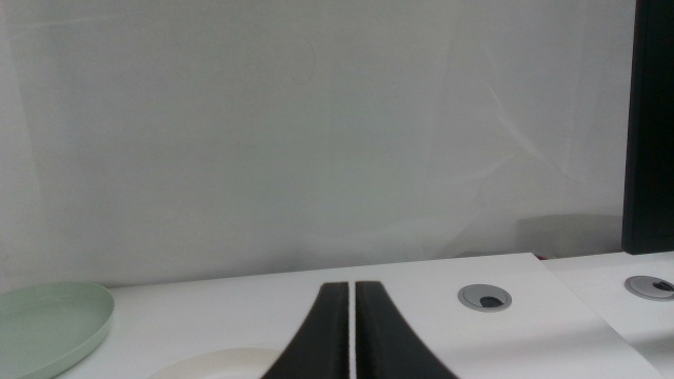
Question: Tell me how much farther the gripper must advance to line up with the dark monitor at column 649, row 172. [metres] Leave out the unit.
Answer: 0.296

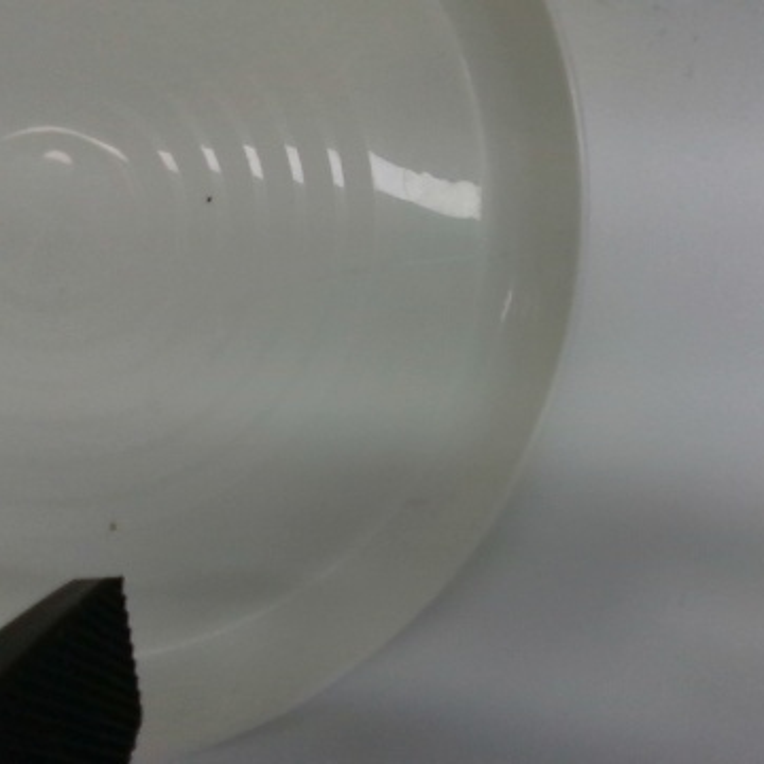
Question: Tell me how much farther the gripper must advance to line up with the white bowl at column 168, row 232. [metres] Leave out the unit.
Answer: 0.074

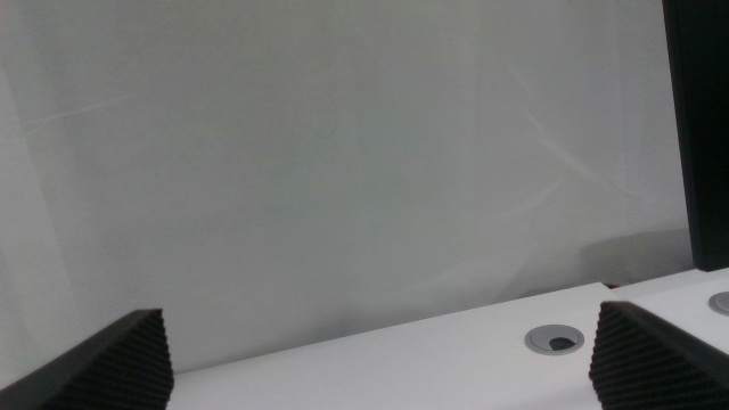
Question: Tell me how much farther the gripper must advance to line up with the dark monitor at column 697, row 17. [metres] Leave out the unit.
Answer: 0.321

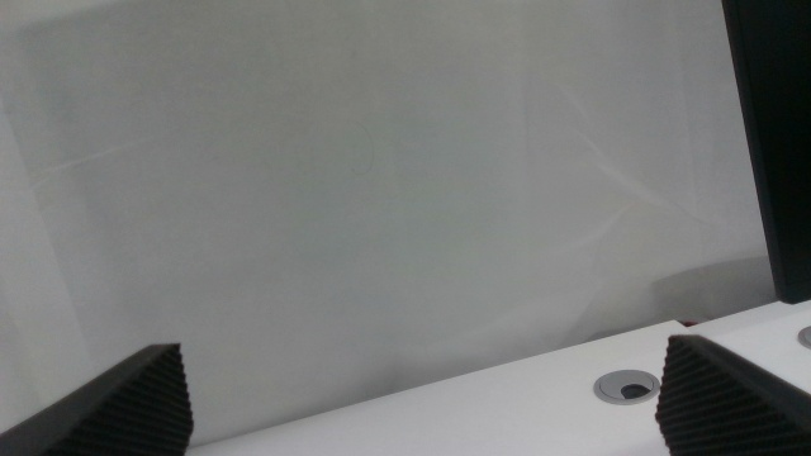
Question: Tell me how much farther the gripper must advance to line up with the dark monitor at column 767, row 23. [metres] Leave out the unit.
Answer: 0.325

